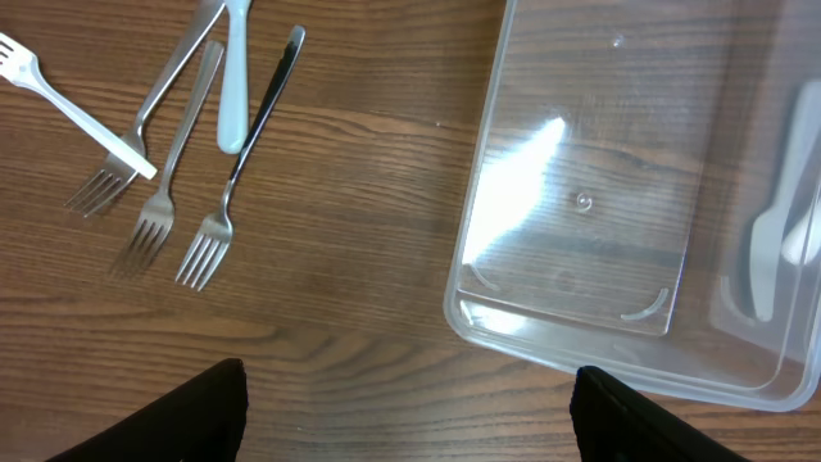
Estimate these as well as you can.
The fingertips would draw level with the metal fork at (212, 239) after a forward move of 19.6 cm.
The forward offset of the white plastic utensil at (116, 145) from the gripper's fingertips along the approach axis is 22.4 cm.
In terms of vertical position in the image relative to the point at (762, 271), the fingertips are further down.
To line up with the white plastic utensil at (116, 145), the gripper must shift left.
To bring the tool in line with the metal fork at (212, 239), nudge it left.
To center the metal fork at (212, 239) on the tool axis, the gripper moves 14.4 cm left and 6.5 cm down.
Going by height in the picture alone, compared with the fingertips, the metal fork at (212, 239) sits higher.
